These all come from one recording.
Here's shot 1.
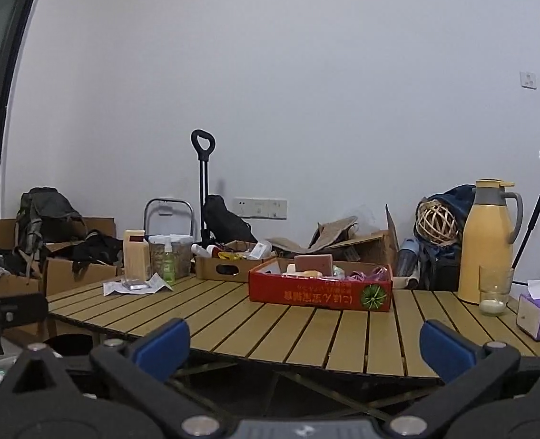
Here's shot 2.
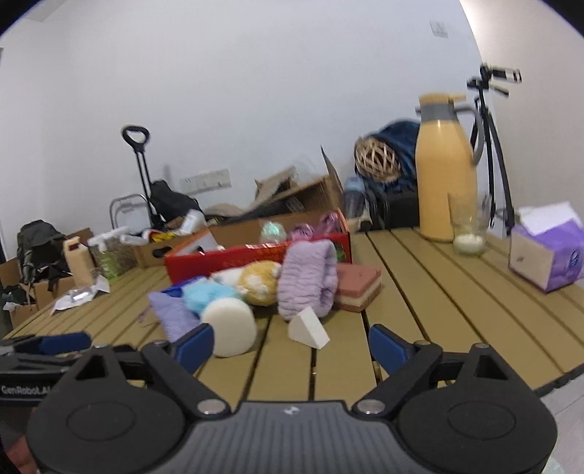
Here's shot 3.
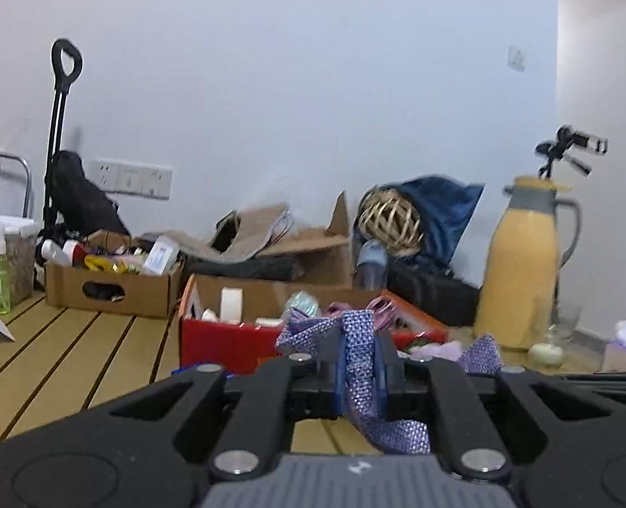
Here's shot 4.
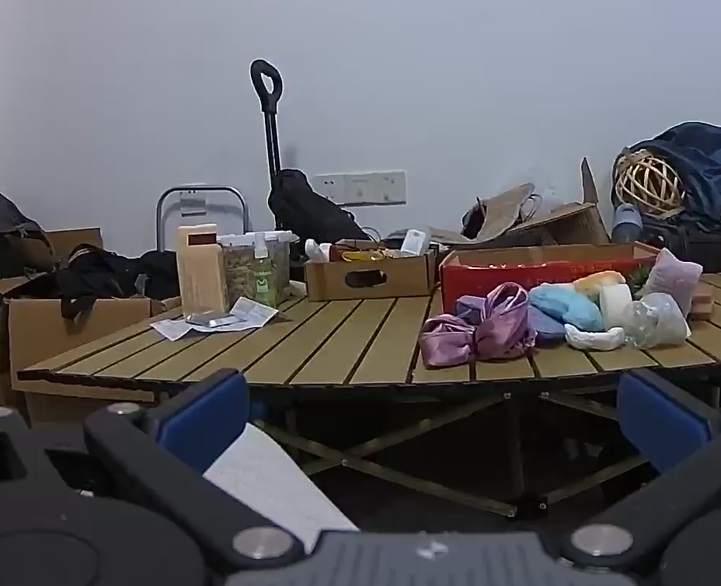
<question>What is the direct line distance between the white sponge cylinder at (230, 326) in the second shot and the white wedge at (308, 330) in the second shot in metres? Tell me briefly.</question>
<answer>Estimated: 0.08 m.</answer>
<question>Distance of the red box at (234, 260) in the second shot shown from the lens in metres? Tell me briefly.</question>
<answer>That's 0.43 m.</answer>
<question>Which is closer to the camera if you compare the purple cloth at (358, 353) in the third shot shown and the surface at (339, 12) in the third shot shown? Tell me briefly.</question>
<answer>The purple cloth at (358, 353) in the third shot shown is in front.</answer>
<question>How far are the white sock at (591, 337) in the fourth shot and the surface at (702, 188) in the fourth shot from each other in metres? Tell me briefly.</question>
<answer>They're about 0.94 m apart.</answer>
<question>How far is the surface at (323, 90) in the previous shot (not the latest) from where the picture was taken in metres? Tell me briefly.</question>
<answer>Depth: 1.23 m.</answer>
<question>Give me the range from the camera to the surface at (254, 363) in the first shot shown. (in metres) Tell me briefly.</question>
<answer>Approximately 0.49 m.</answer>
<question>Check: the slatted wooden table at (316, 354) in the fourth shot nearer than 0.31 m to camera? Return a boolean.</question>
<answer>False</answer>
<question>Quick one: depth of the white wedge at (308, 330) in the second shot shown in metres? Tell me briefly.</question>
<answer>It's about 0.27 m away.</answer>
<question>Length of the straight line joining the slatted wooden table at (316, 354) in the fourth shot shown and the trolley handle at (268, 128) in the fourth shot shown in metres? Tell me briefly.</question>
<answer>~0.84 m</answer>
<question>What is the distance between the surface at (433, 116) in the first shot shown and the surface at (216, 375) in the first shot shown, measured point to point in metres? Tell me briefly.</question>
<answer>Just about 1.36 m.</answer>
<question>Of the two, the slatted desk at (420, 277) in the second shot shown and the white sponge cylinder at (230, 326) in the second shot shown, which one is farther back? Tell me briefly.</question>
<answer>The slatted desk, it's more distant.</answer>
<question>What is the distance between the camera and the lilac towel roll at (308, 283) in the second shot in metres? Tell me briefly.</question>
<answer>About 0.30 m from the camera.</answer>
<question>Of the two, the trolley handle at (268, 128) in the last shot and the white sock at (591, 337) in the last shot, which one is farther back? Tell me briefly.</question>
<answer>The trolley handle, by depth.</answer>
